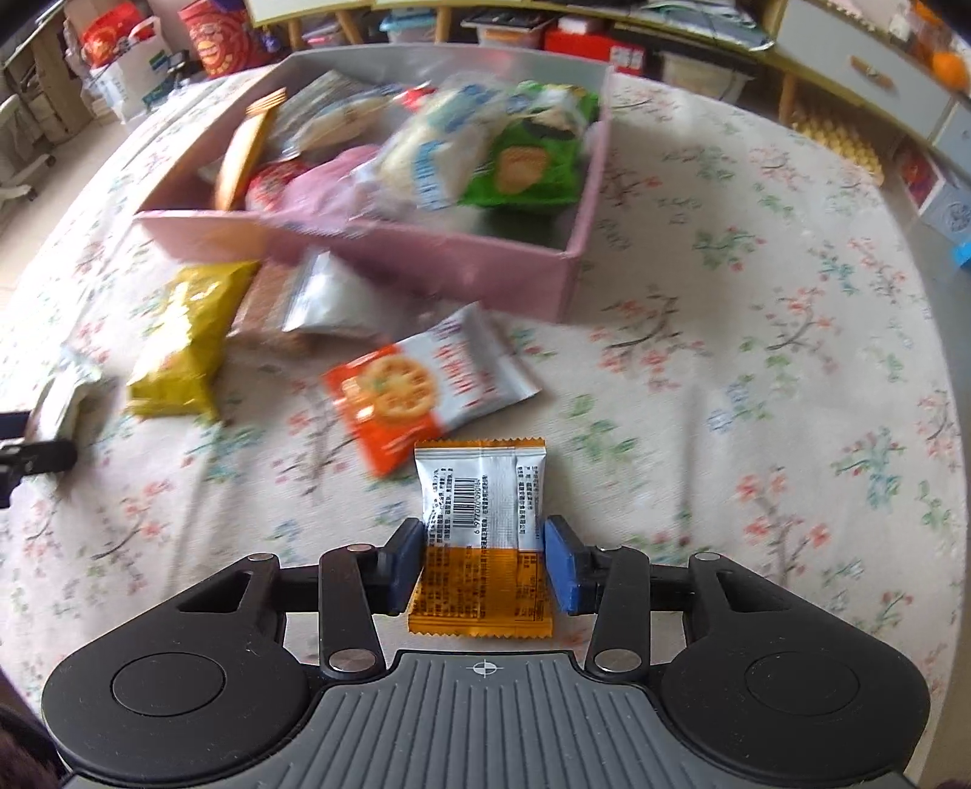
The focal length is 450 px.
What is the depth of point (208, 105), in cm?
31.5
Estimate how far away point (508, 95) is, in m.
0.18
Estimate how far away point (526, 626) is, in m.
0.13
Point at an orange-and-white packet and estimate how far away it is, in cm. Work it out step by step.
Pixel: (483, 535)
Opposite edges: (480, 440), (480, 637)
Span in pixels = 637 - 440 = 197 px
Physical span: about 6.2 cm
Depth = focal length * physical span / span in pixels = 450 * 6.2 / 197 = 14.2 cm
